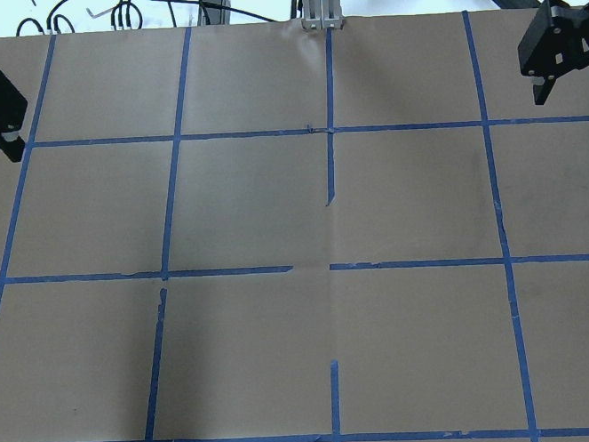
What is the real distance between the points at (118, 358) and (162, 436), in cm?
12.8
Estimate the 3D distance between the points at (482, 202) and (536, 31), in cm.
44.1
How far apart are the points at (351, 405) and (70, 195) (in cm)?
53.9
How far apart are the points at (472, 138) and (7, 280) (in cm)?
72.6
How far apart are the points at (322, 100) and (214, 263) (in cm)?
32.8
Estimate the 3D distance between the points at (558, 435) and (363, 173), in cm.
45.5
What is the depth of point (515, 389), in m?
0.800
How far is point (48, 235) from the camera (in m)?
0.936
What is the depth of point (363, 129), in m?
0.982
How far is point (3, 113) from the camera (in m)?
0.477
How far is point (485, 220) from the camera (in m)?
0.903
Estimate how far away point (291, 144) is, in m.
0.981
